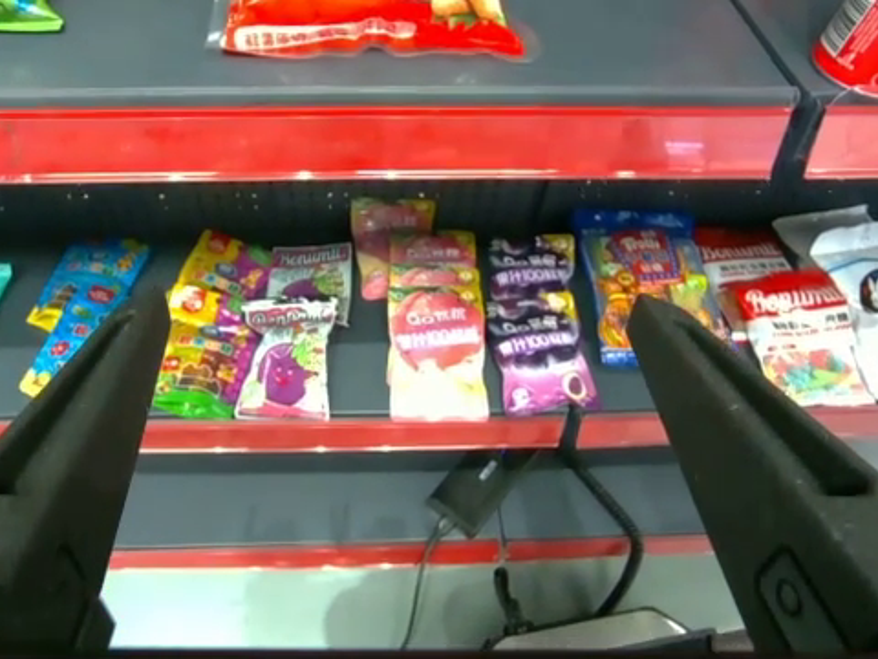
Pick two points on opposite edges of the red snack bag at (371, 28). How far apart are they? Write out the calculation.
Physical size ≈ 16.6 cm
Opposite edges: (227, 27), (511, 29)
Apparent size = √((511 − 227)² + (29 − 27)²) = 284 px
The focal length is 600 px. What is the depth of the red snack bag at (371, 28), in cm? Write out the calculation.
Depth = focal length × physical size ÷ apparent size = 600 × 16.6 ÷ 284 = 35.1 cm
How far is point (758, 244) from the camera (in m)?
0.806
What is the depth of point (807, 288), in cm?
72.3
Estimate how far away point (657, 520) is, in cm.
100.9
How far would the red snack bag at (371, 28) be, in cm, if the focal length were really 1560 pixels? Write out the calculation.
Depth = focal length × physical size ÷ apparent size = 1560 × 16.6 ÷ 284 = 91.2 cm
